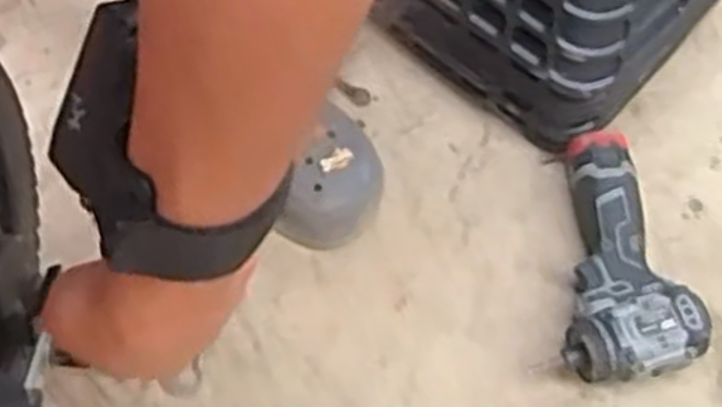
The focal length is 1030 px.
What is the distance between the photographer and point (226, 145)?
0.274 m

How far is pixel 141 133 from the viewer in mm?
304

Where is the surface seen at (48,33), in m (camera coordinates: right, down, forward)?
(-0.287, -0.156, 0.930)

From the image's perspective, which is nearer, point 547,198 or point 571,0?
point 571,0

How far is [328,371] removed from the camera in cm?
81.5

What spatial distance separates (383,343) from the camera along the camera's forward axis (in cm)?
82.7

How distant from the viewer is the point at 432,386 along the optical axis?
81.0 centimetres

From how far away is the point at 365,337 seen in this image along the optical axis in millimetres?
831

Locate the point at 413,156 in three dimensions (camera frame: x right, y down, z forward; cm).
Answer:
(4.6, -4.2, 91.3)

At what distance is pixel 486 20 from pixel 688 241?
253 mm

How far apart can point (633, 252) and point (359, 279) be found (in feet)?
0.727

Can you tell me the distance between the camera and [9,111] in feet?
2.306

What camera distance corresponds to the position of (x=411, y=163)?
90.9 centimetres

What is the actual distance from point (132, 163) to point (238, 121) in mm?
60

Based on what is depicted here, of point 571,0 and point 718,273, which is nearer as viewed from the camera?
point 571,0

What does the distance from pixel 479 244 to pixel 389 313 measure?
3.86 inches

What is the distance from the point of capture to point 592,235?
0.840 metres

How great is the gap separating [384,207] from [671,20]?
0.932 ft

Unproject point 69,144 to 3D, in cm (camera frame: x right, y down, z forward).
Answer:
(-10.5, -2.1, 36.7)

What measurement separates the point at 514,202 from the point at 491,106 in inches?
3.56
